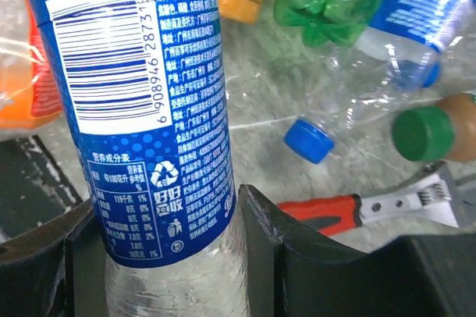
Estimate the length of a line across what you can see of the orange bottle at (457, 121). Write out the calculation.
Real size ~ 4.9 cm
Edges: (453, 95), (464, 160)
Apparent size = sqrt((464 - 453)**2 + (160 - 95)**2) = 66 px
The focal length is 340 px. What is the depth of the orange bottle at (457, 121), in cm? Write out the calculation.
Distance from the camera = focal length * real size / apparent size = 340 * 4.9 / 66 = 25.2 cm
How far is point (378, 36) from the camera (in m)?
0.216
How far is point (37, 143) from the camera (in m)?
0.245
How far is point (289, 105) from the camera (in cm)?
26.1
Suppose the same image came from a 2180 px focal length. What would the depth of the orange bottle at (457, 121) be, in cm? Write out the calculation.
Distance from the camera = focal length * real size / apparent size = 2180 * 4.9 / 66 = 161.8 cm
